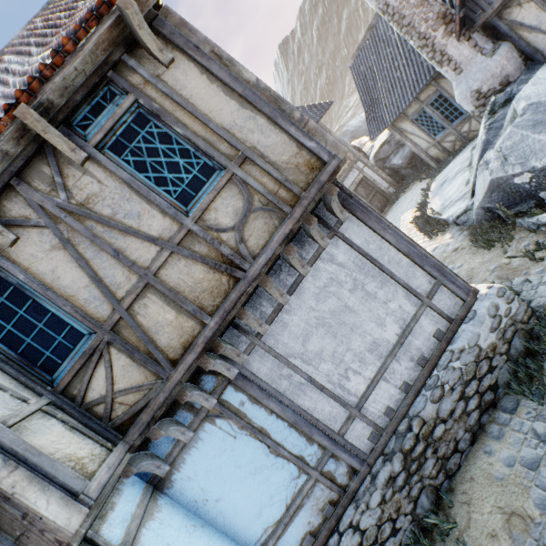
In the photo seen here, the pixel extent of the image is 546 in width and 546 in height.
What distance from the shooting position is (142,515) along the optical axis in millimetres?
3284

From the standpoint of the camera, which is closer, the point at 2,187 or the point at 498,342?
the point at 2,187

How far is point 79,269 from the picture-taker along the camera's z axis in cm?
331

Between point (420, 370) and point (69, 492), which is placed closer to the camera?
point (69, 492)

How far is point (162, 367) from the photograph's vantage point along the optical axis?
336 centimetres

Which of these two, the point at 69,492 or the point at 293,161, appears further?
the point at 293,161

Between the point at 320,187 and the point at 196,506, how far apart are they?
454 centimetres

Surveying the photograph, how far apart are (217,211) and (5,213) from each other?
236cm

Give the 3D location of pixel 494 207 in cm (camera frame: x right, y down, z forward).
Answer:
(519, -155, 695)

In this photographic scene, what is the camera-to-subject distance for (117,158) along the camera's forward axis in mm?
3449

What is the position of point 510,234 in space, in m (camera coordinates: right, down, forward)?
(4.93, -0.80, 6.16)

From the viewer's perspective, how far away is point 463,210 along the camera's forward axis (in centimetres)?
797

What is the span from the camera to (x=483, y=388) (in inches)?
171

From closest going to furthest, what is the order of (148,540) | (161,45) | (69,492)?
(69,492)
(148,540)
(161,45)

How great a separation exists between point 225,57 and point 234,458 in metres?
5.35

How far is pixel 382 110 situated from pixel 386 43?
7.55 ft

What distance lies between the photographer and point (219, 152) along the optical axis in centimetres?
363

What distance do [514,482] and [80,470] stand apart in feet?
15.9

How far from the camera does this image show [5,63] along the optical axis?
476 centimetres

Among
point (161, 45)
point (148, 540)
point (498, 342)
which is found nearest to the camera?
point (148, 540)

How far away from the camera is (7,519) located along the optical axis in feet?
6.74

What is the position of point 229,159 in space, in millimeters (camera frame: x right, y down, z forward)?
(-541, -1414, 3641)

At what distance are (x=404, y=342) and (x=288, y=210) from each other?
2684 millimetres
